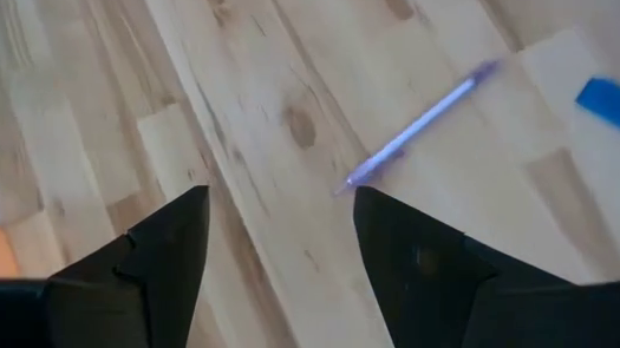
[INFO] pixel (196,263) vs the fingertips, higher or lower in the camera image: lower
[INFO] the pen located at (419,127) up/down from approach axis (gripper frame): 2.6 cm down
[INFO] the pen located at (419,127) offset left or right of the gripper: 10.2 cm to the right
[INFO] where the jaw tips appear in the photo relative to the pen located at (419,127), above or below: below
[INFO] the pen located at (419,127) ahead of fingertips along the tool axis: 15.1 cm
